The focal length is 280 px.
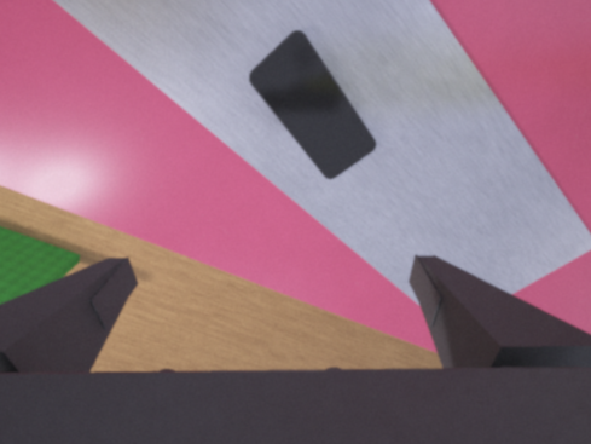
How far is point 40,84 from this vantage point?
0.958 feet

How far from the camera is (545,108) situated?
288 mm

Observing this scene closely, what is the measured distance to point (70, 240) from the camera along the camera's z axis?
1495mm

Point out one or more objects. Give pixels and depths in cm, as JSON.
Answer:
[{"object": "phone", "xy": [312, 105], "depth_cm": 28.4}]

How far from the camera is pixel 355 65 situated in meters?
0.271

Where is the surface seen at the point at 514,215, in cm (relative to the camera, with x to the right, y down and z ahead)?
(28.0, -0.8, 35.1)

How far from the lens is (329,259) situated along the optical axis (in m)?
0.397

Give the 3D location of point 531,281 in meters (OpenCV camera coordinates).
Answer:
(0.345, 0.086, 0.404)

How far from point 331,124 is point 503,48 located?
17.8cm

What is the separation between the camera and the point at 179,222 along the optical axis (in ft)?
1.221

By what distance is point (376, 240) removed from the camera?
37.5cm

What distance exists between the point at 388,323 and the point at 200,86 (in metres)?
0.431

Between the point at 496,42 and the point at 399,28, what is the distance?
9.6 centimetres

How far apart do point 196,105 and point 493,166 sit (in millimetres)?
341

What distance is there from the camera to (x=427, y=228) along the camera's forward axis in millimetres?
363
